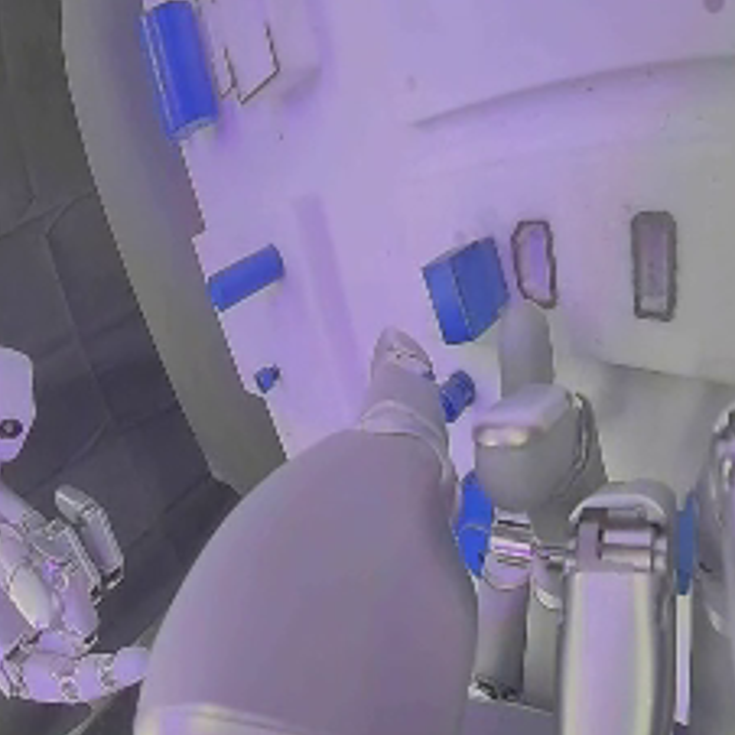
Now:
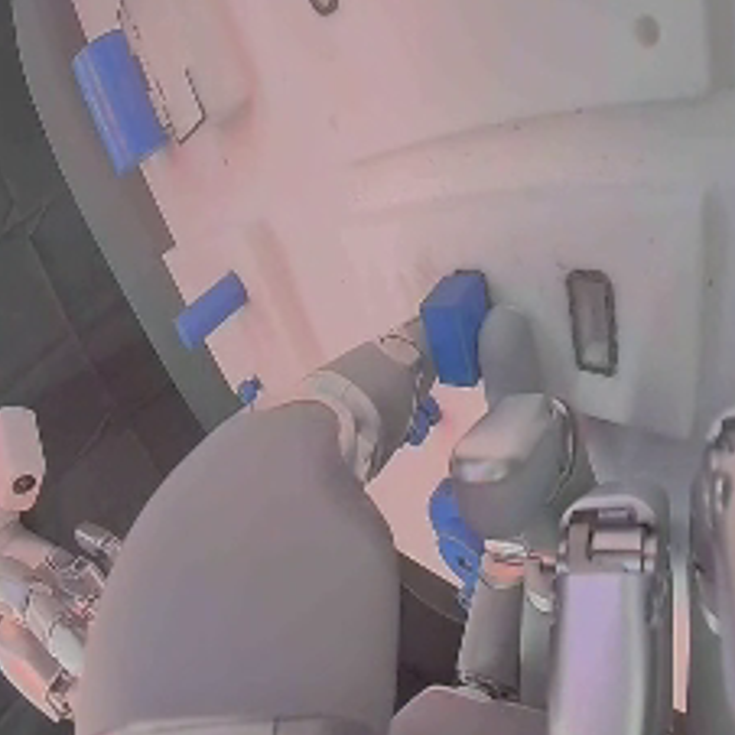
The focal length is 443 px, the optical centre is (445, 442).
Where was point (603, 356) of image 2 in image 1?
[662, 300]
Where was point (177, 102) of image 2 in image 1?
[245, 63]
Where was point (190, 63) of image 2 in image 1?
[269, 19]
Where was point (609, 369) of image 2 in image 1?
[667, 313]
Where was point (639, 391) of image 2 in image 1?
[694, 337]
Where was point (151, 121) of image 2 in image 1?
[208, 90]
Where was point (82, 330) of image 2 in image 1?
[88, 335]
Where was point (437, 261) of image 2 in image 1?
[499, 215]
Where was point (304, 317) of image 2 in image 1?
[340, 297]
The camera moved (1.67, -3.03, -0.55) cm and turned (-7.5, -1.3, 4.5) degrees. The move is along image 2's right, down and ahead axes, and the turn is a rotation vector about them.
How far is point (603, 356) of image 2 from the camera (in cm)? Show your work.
In image 1: (662, 300)
Lens distortion: too large to triangulate
Depth ≈ 10.6 cm
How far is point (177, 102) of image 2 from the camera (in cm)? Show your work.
In image 1: (245, 63)
Lens distortion: too large to triangulate
Depth ≈ 13.6 cm
